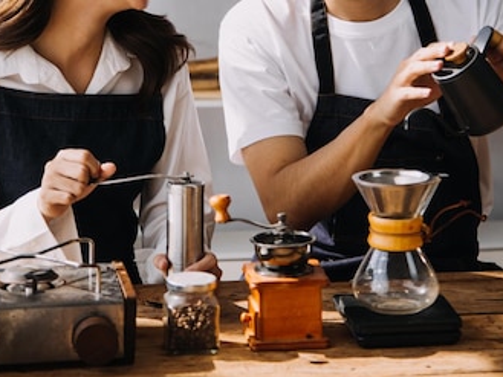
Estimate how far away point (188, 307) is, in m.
1.878
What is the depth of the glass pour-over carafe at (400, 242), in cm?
196.1
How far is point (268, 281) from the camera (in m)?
1.912
